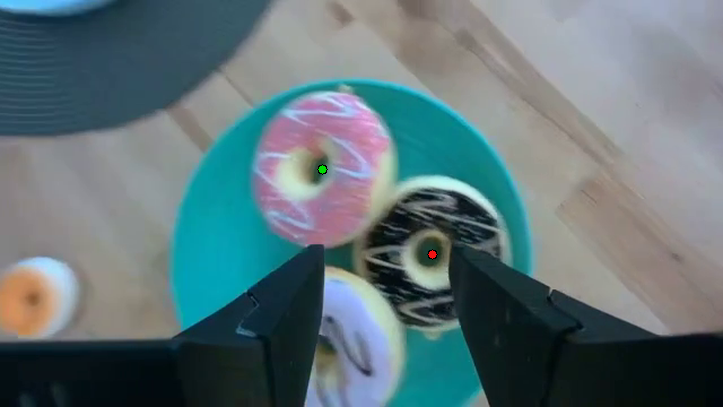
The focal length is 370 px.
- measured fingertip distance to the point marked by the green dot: 99 mm
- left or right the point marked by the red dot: Right
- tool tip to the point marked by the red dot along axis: 77 mm
